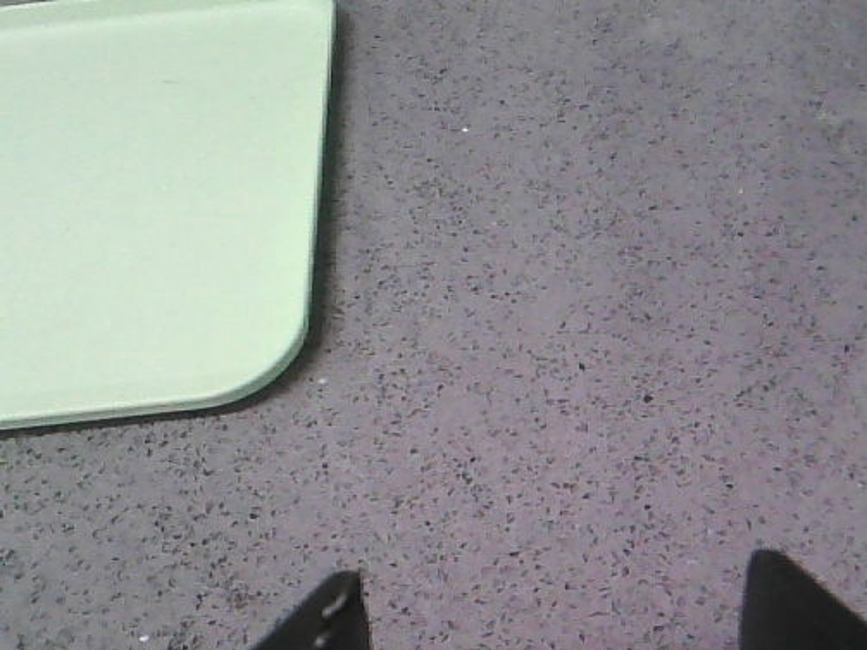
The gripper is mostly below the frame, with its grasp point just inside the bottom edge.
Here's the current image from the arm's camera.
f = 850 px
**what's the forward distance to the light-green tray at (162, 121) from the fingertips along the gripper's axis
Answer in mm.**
Close to 318 mm.

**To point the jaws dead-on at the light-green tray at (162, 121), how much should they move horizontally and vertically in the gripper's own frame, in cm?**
Shift 18.4 cm left and 5.0 cm up.

